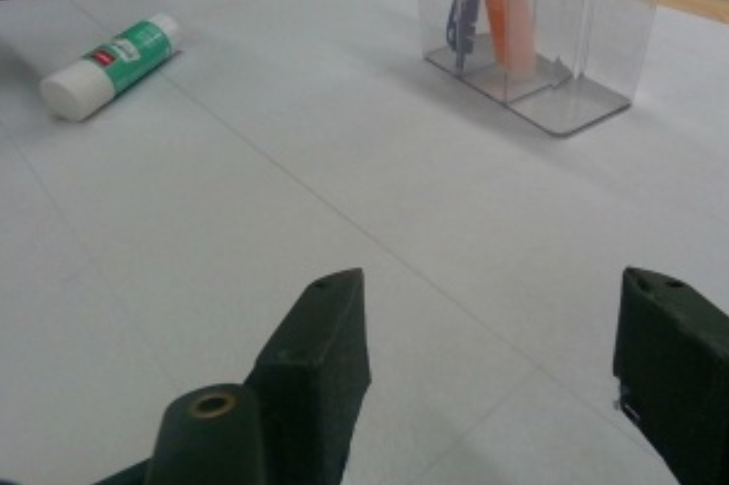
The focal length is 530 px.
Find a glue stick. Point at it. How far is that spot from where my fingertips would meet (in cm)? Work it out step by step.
Where the fingertips would meet: pixel (486, 319), depth ≈ 11.2 cm
Glue stick: pixel (83, 85), depth ≈ 28.9 cm
Ahead = object depth − fingertip depth = 28.9 − 11.2 = 17.7 cm
Right of the fingertips ≈ -21.0 cm
Down from the fingertips ≈ -11.7 cm
Straight-line distance = √(ahead² + right² + down²) = √(17.7² + (-21.0)² + (-11.7)²) = 29.9 cm
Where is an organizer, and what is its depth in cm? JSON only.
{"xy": [544, 47], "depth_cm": 24.4}
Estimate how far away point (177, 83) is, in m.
0.328
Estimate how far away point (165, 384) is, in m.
0.177
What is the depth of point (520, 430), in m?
0.160
